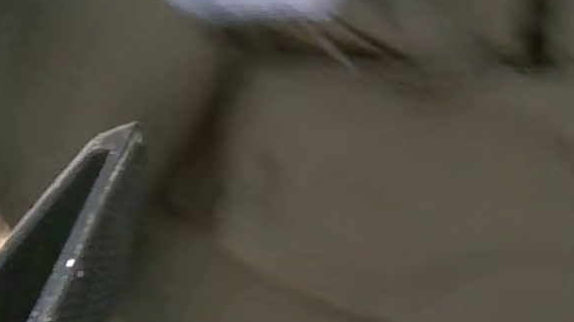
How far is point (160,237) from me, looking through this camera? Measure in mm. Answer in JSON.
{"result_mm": 454}
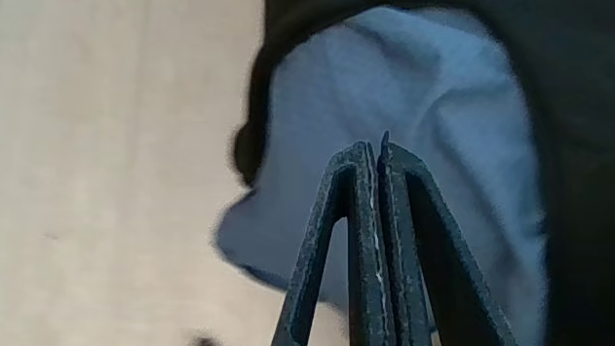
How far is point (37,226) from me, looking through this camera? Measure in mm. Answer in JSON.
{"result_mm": 971}
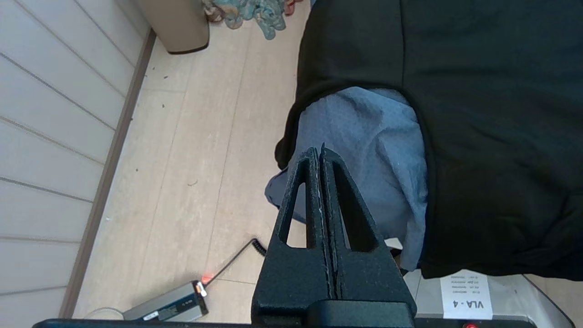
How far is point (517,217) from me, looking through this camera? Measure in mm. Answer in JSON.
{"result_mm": 349}
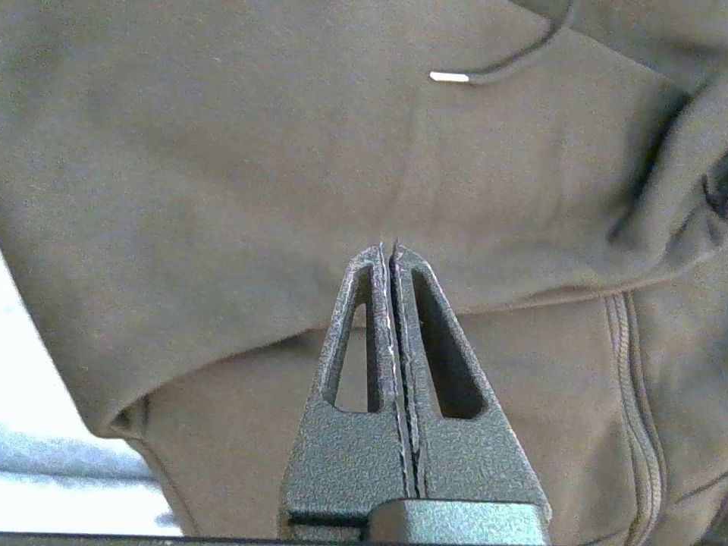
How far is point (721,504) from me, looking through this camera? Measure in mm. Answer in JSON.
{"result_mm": 344}
